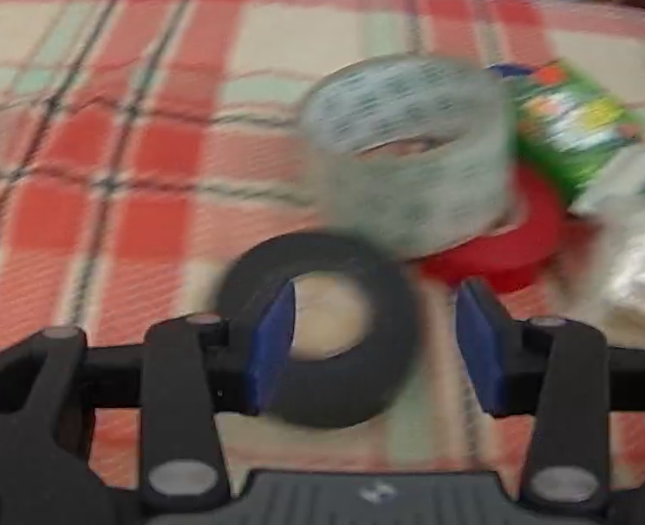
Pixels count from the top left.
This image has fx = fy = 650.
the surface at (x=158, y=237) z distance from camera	25.7 centimetres
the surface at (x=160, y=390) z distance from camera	8.3 centimetres
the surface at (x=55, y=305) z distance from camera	23.3 centimetres
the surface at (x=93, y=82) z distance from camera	31.0 centimetres
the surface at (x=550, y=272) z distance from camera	26.0 centimetres
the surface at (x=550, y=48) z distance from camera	36.6 centimetres
